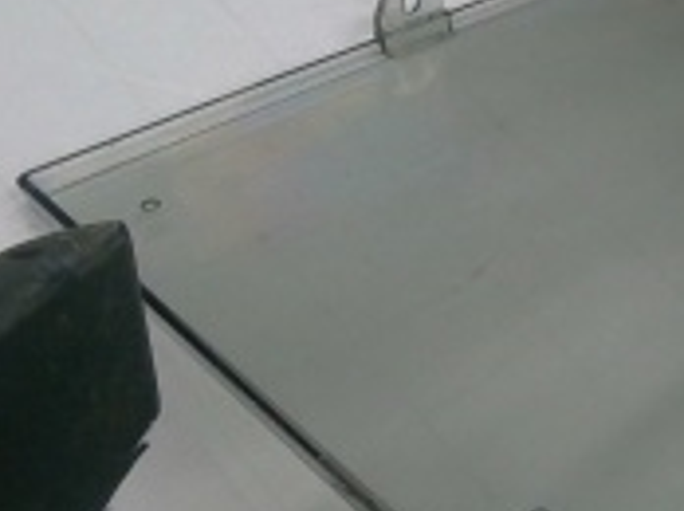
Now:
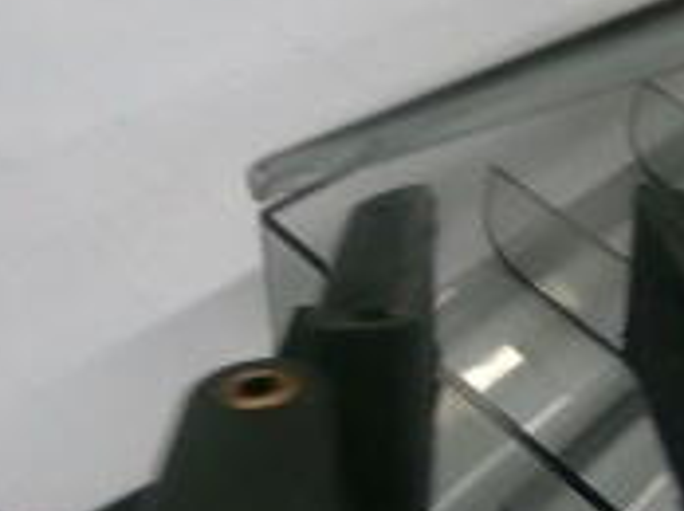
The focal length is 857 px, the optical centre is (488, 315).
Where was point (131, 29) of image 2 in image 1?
[273, 85]
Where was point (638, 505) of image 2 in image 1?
out of view
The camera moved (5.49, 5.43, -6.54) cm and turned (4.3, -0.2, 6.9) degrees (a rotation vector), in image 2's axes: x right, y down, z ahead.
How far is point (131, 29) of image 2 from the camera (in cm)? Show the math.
Same point in image 1: (273, 85)
Lens distortion: small
Corrected for the turn = (273, 85) rotated by (-4.3, 0.2, -6.9) degrees = (258, 179)
Parallax in y = 179 - 29 = 150 px
Pixels from centre = 179 - 315 = -136 px
Depth = (focal length * move down - pixels from centre * move ahead) / parallax = (857 * 5.43 - (-136) * (-6.54)) / 150 = (4653.51 - 889.44) / 150 = 3764.07 / 150 = 25.1 cm
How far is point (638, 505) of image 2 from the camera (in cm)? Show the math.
Same point in image 1: out of view, so can't triangulate
Depth by eye ~ 17.1 cm
